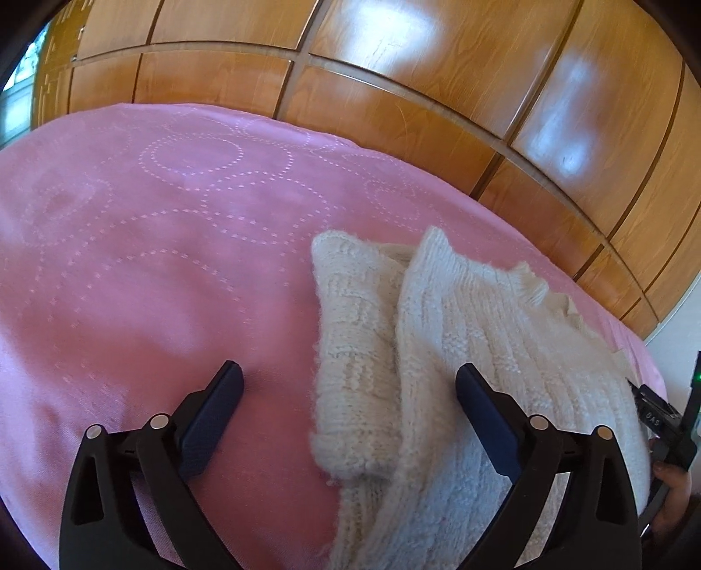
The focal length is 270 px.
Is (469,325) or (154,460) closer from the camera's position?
(154,460)

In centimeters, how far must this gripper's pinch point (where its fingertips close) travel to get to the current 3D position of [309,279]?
5.9

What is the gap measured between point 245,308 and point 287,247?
59 millimetres

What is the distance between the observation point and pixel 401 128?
1.313 feet

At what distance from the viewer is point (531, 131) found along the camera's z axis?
13.60 inches

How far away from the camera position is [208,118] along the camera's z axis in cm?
30.2

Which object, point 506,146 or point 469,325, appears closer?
point 469,325

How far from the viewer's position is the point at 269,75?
349 mm

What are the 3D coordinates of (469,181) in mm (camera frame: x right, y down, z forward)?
(222, -206, 442)

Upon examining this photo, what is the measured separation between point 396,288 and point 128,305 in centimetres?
14.8

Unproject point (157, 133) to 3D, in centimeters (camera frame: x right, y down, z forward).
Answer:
(-24.2, -19.7, 22.7)

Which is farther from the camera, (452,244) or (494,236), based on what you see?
(494,236)

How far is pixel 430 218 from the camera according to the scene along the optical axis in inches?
11.70

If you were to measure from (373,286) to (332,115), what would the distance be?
0.400 metres

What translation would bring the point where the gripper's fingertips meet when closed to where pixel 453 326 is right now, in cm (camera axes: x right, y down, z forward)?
(5.9, -1.5, 1.6)

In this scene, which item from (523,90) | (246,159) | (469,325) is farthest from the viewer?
(523,90)

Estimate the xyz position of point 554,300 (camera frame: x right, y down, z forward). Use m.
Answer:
(0.245, 0.011, 0.258)

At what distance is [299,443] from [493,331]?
0.134 meters

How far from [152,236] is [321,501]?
0.174 meters

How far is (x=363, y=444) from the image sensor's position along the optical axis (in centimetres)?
8.2

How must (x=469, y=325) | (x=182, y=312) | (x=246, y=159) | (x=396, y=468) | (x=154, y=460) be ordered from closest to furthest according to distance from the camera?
1. (x=154, y=460)
2. (x=396, y=468)
3. (x=182, y=312)
4. (x=469, y=325)
5. (x=246, y=159)

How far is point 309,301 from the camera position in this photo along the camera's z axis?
151 mm

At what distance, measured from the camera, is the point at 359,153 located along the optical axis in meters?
0.371

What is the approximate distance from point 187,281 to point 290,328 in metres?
0.064

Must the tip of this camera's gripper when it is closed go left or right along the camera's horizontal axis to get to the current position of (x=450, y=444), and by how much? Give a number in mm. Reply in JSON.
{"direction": "right", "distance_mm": 39}

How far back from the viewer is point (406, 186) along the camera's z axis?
336 millimetres

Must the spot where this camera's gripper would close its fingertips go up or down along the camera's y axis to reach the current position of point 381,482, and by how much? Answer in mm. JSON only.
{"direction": "down", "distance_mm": 35}
